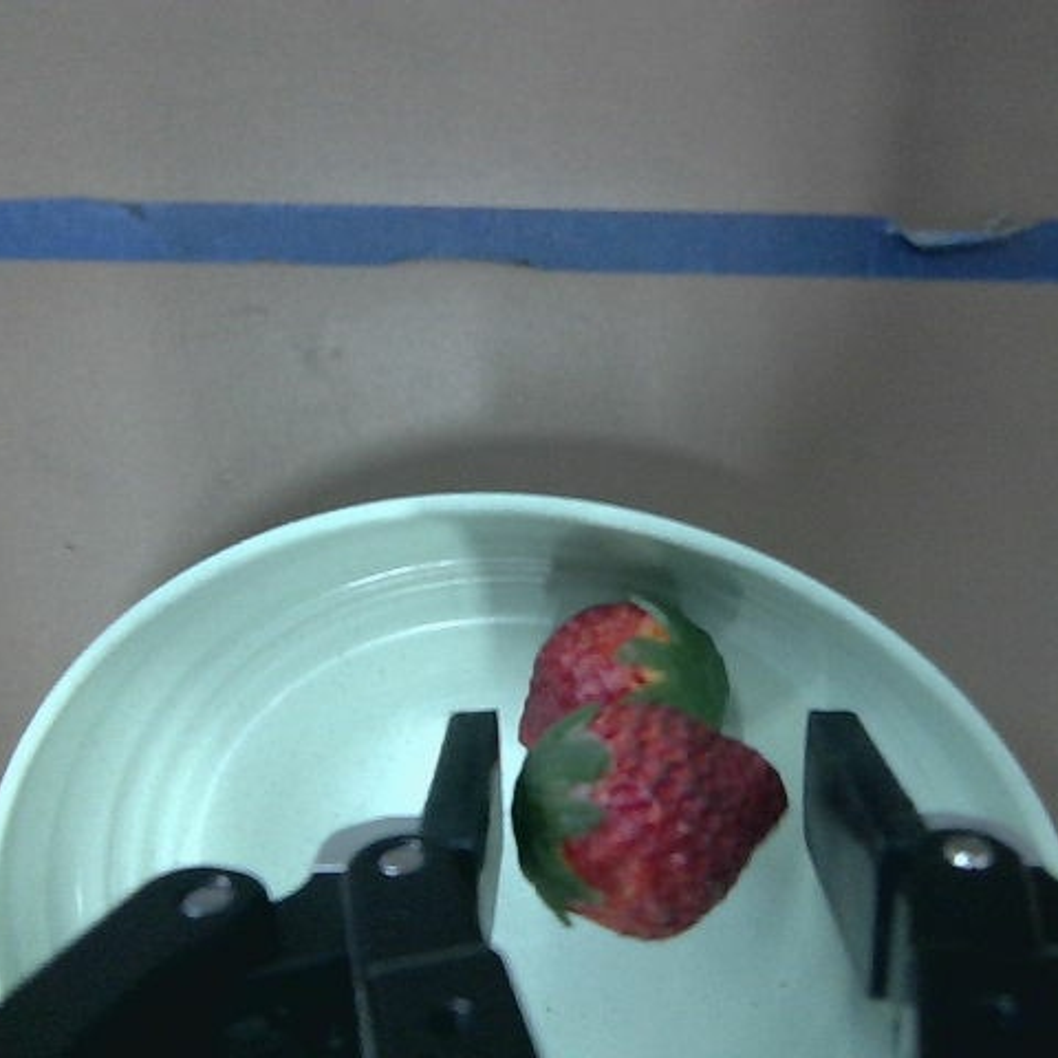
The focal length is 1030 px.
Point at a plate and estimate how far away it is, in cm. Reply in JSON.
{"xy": [267, 704], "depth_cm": 18.8}
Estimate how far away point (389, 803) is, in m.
0.196
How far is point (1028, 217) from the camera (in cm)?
16.2
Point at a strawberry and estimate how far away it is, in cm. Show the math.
Pixel: (640, 814)
Opposite edges: (534, 748), (731, 886)
Size in pixels = √((731 − 534)² + (886 − 748)²) = 241 px
Actual size ≈ 3.3 cm
Distance = focal length × actual size / size in pixels = 1030 × 3.3 / 241 = 14.1 cm
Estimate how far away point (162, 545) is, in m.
0.191
